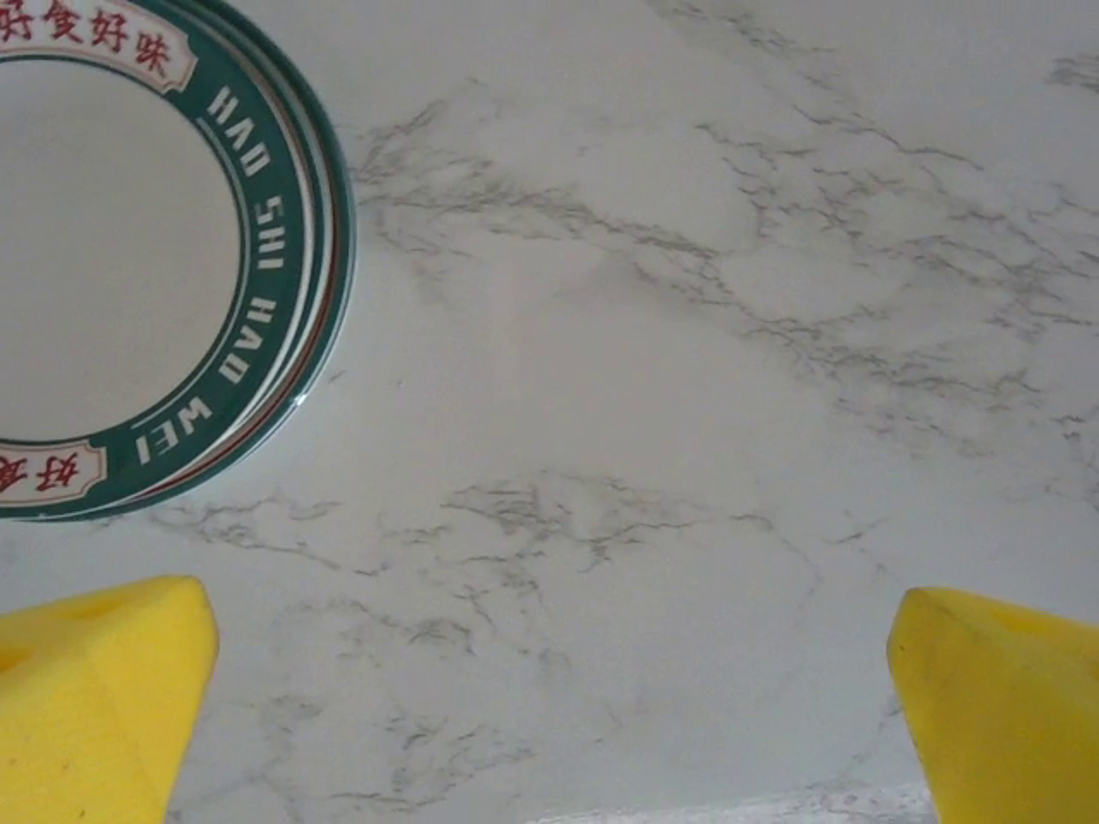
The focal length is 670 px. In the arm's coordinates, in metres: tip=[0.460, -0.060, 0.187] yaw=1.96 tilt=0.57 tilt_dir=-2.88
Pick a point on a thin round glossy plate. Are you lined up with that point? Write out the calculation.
Thin round glossy plate: pixel (177, 244)
Where the gripper would land: (520, 503)
Offset right in the image ~ -0.125 m
Offset up in the image ~ 0.092 m
Image right, in the arm's axes = (cos(yaw), sin(yaw)) = (cos(1.96), sin(1.96)) = (-0.379, 0.925)
Image up, in the arm's axes = (-sin(yaw), cos(yaw)) = (-0.925, -0.379)
Move = offset right * image right + offset up * image up = -0.125 * (-0.379, 0.925) + 0.092 * (-0.925, -0.379) = (-0.038, -0.150) m
Goal = tip + move = (0.460, -0.060) + (-0.038, -0.150) = (0.422, -0.210) m
Distance to move = sqrt((-0.038)**2 + (-0.150)**2) = 0.155 m
Lined up (within 0.02 m)? 0.155 >= 0.02, so no
